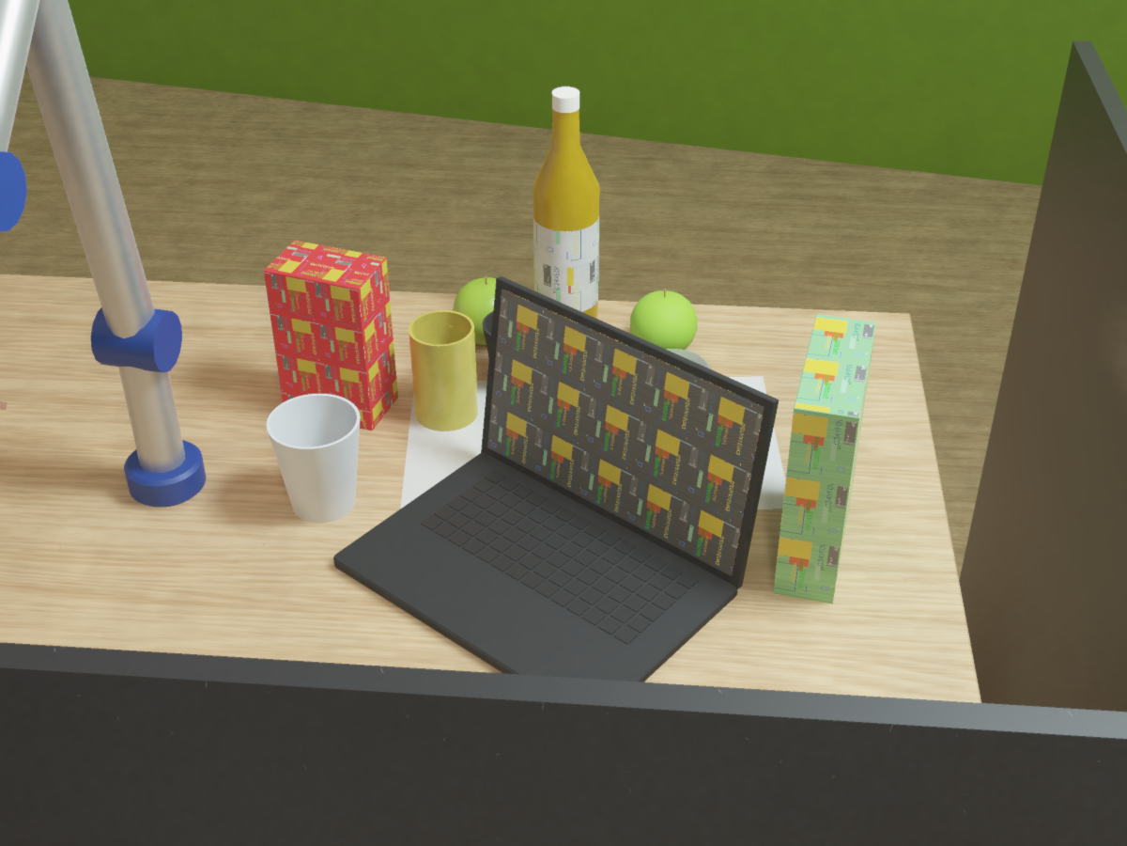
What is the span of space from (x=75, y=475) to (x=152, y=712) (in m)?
0.756

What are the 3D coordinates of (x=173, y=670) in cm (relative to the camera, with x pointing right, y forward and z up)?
(-22.6, 85.9, -14.3)

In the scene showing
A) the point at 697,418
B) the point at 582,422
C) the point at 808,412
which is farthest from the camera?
the point at 582,422

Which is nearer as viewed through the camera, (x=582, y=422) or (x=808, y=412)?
(x=808, y=412)

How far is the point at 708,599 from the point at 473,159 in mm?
2799

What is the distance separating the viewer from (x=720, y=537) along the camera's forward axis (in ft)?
4.596

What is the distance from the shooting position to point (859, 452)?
5.232 feet

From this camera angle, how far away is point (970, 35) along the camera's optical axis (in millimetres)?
3710

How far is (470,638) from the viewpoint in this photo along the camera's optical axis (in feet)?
4.447

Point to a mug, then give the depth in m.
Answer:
[443,369], 1.578 m

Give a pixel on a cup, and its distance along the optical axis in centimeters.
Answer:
(322, 467), 145.1 centimeters

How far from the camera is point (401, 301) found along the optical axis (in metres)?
1.843

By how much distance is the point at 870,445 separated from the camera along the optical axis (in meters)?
1.605

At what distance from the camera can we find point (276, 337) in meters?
1.597

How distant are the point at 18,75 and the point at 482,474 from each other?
61.7 centimetres

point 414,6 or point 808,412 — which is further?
point 414,6

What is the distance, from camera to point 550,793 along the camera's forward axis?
0.886 metres

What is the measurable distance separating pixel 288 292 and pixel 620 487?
408 mm

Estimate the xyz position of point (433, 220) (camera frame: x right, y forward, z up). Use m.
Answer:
(-0.329, 3.754, 0.512)
